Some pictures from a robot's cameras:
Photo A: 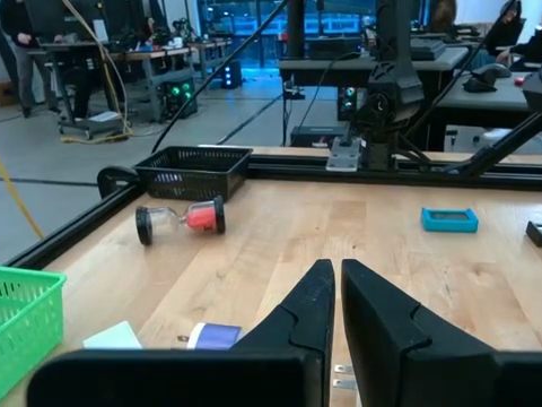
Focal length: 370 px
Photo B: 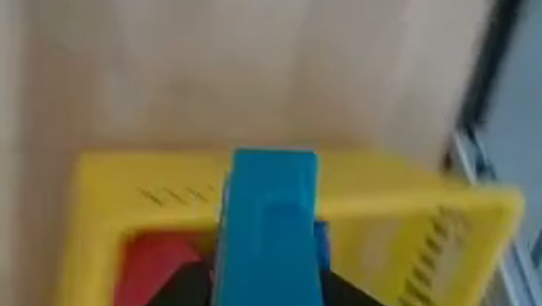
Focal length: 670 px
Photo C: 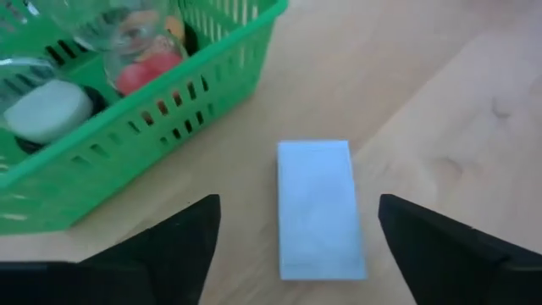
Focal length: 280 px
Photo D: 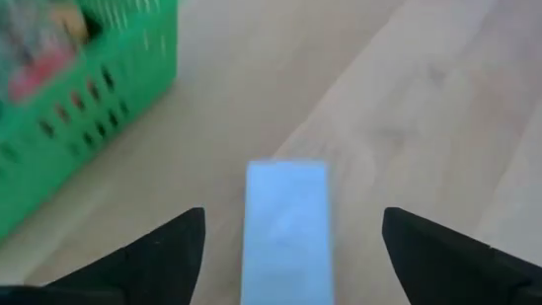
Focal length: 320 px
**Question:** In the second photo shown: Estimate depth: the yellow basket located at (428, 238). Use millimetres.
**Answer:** I'd estimate 249 millimetres.

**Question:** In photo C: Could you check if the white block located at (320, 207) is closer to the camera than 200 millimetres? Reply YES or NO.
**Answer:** YES

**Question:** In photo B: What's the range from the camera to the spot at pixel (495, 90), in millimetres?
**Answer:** Maybe 293 millimetres.

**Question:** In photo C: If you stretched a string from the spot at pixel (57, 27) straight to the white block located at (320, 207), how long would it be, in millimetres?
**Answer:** roughly 164 millimetres

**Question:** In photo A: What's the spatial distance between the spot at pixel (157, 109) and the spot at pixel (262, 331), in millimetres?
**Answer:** Somewhere around 4545 millimetres.

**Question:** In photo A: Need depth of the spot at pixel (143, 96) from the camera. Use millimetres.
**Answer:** The camera is 4442 millimetres from the spot at pixel (143, 96).

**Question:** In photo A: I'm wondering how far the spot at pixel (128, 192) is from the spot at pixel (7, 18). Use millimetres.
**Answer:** roughly 4019 millimetres

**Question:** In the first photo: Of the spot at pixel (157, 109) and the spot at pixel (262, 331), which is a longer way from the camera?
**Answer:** The spot at pixel (157, 109) is more distant.

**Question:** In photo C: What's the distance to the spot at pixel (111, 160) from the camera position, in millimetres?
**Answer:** Roughly 114 millimetres from the viewpoint.

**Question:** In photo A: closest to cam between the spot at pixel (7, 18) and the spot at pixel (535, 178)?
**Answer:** I'd say the spot at pixel (535, 178).

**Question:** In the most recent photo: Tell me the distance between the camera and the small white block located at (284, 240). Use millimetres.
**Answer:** Maybe 118 millimetres.

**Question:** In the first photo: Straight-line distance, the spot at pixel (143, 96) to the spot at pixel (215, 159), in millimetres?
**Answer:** Approximately 4237 millimetres.

